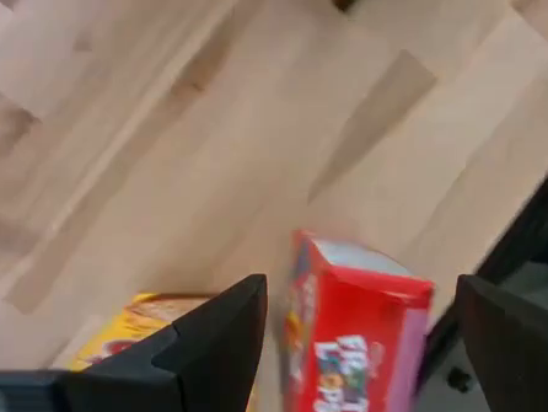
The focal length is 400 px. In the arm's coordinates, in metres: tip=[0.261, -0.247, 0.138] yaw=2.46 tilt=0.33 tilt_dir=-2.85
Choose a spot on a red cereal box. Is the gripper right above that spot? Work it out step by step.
Red cereal box: pixel (353, 338)
Spot straight below the gripper: (344, 274)
Gap right in the picture ≈ 0.003 m
Gap up in the picture ≈ -0.022 m
Picture right, in the arm's axes = (cos(yaw), sin(yaw)) = (cos(2.46), sin(2.46)) = (-0.777, 0.630)
Picture up, in the arm's axes = (-sin(yaw), cos(yaw)) = (-0.630, -0.777)
Move = gap right × picture right + gap up × picture up = 0.003 × (-0.777, 0.630) + (-0.022) × (-0.630, -0.777) = (0.012, 0.019) m
New position = tip + move = (0.261, -0.247) + (0.012, 0.019) = (0.273, -0.228) m
Distance to move = √(0.012² + 0.019²) = 0.022 m
Lined up (within 0.02 m)? 0.022 ≥ 0.02, so no
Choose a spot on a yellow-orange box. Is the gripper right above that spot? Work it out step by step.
Yellow-orange box: pixel (137, 326)
Spot straight below the gripper: (344, 274)
Gap right in the picture ≈ -0.087 m
Gap up in the picture ≈ -0.034 m
Picture right, in the arm's axes = (cos(yaw), sin(yaw)) = (cos(2.46), sin(2.46)) = (-0.777, 0.630)
Picture up, in the arm's axes = (-sin(yaw), cos(yaw)) = (-0.630, -0.777)
Move = gap right × picture right + gap up × picture up = -0.087 × (-0.777, 0.630) + (-0.034) × (-0.630, -0.777) = (0.089, -0.028) m
New position = tip + move = (0.261, -0.247) + (0.089, -0.028) = (0.350, -0.275) m
Distance to move = √(0.089² + (-0.028)²) = 0.093 m
Lined up (within 0.02 m)? 0.093 ≥ 0.02, so no
